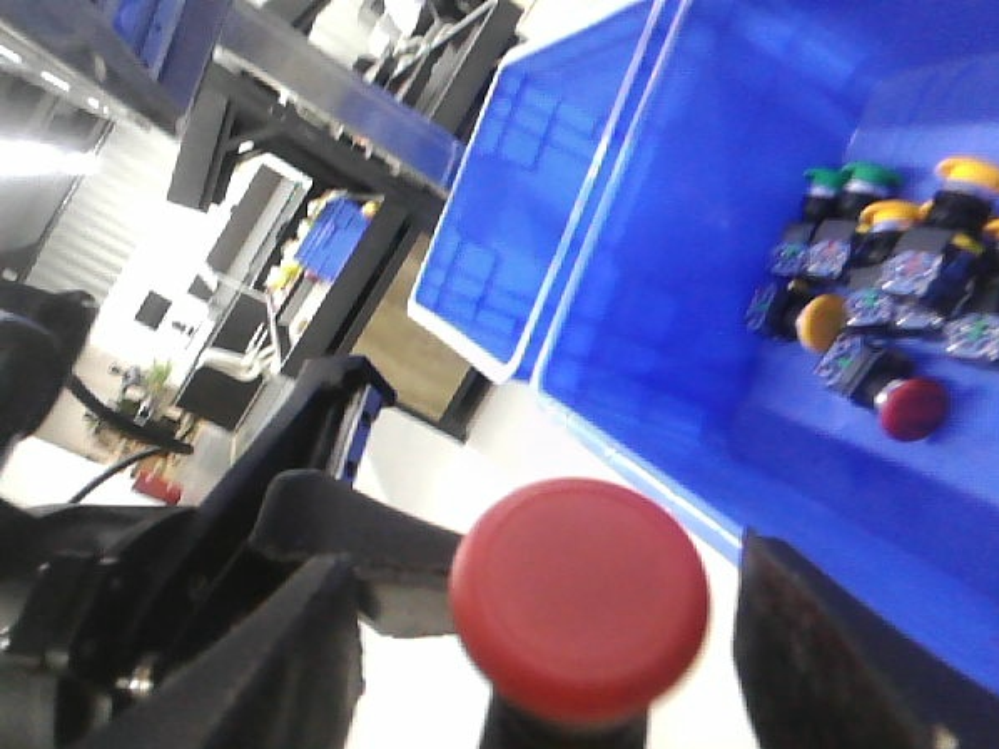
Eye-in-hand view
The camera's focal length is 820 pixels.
**Gripper needs to face the red button @ (x=577, y=584). What's the shift across and up/down, in mm? Format: JSON Positive means left and down.**
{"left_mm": -4, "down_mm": -2}

